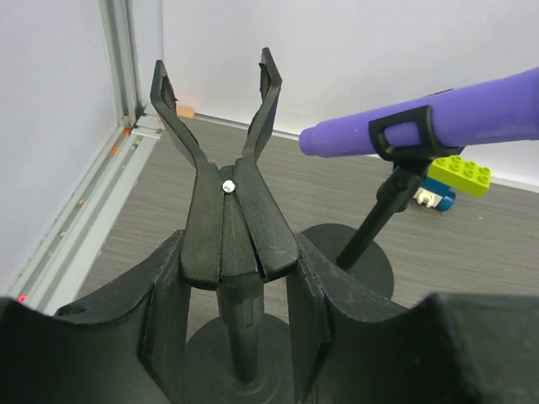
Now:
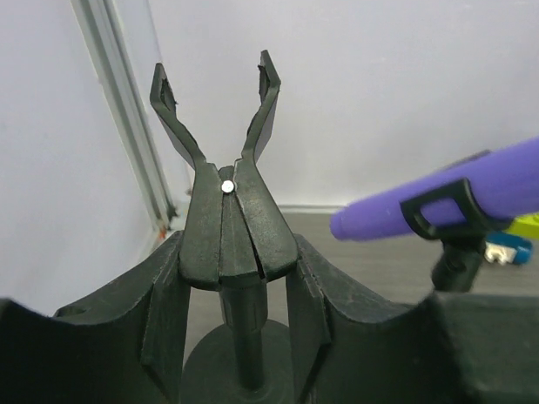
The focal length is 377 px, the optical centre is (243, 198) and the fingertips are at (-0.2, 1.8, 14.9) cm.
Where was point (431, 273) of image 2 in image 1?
[377, 192]
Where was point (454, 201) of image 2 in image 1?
[416, 125]
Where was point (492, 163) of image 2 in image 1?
[453, 96]
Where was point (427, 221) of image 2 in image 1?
[387, 141]
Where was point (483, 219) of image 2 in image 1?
[435, 144]
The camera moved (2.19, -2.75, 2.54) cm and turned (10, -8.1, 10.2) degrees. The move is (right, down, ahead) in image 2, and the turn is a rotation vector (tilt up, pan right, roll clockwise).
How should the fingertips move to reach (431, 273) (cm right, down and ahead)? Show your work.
Match in image 1: (377, 192)
Lens distortion: small
Corrected for the turn = (377, 192) rotated by (-10, 8.1, -10.2) degrees = (444, 229)
Shift in y = 229 - 273 = -44 px
Pixels from centre = 229 - 198 = 31 px
Depth = (focal length * move down - pixels from centre * move ahead) / shift = (377 * (-2.75) - 31 * 2.54) / (-44) = (-1036.75 - 78.74) / (-44) = -1115.49 / (-44) = 25.4 cm
Right of the camera: about 12.8 cm
Down from the camera: about 5.1 cm
Offset = (right, down, depth) - fingertips = (12.8, 5.1, 25.4) - (-0.2, 1.8, 14.9) = (13.0, 3.3, 10.5) cm
If I closed now, would that point be between the fingertips? no
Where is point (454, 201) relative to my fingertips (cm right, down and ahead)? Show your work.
Match in image 1: (416, 125)
Lens distortion: small
Corrected for the turn = (416, 125) rotated by (-10, 8.1, -10.2) degrees = (468, 153)
Shift in y = 153 - 201 = -48 px
Pixels from centre = 153 - 198 = -45 px
Depth = (focal length * move down - pixels from centre * move ahead) / shift = (377 * (-2.75) - (-45) * 2.54) / (-48) = (-1036.75 - (-114.3)) / (-48) = -922.45 / (-48) = 19.2 cm
Right of the camera = (x - centre x) * depth / focal length = (454 - 243) * 19.2 / 377 = 10.7 cm
Down from the camera = (y - centre y) * depth / focal length = (201 - 198) * 19.2 / 377 = 0.2 cm
Offset = (right, down, depth) - fingertips = (10.7, 0.2, 19.2) - (-0.2, 1.8, 14.9) = (10.9, -1.6, 4.3) cm
If I closed now, would that point be between the fingertips? no
